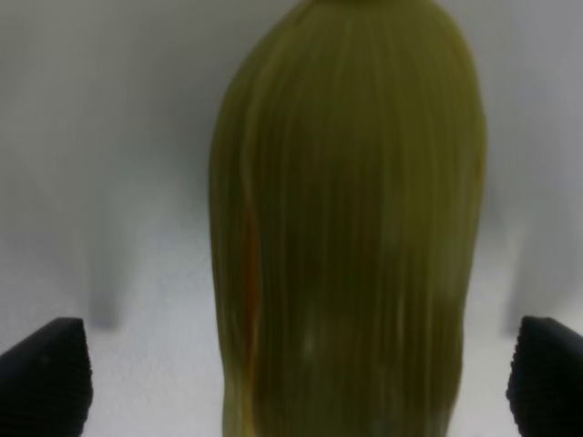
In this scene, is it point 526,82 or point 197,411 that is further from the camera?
point 197,411

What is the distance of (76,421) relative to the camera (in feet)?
0.351

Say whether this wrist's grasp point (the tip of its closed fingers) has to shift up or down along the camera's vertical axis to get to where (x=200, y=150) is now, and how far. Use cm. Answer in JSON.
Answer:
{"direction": "up", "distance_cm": 4.5}

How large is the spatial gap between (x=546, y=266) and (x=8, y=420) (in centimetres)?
11.6

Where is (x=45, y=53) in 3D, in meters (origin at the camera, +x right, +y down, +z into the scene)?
(-0.050, -0.033, 0.113)

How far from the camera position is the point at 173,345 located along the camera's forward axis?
0.137 meters

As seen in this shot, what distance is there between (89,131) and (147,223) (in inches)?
0.92

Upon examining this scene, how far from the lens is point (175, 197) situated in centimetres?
12.4

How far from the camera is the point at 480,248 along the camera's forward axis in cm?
13.2

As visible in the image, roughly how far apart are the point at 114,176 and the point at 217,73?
0.105 feet

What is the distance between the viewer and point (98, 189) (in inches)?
4.84

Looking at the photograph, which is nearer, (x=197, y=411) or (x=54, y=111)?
(x=54, y=111)

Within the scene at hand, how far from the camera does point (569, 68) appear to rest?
0.119 m

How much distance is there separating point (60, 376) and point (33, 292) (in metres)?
0.038

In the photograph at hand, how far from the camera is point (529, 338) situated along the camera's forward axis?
111 mm

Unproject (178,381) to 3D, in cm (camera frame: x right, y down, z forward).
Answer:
(-2.9, 4.1, 14.0)

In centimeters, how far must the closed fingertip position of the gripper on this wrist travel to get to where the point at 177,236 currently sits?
4.0

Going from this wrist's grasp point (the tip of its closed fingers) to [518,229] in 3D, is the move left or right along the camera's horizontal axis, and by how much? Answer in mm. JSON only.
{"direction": "right", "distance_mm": 50}

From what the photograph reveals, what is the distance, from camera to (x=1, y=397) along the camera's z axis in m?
0.084

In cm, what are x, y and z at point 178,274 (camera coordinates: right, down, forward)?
(-2.7, 1.3, 13.1)

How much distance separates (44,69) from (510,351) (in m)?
0.126

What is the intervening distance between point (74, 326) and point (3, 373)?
21 millimetres

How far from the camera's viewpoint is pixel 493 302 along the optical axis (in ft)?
0.447

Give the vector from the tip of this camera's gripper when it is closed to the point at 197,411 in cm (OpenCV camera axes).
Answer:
(-2.7, 1.9, 2.3)
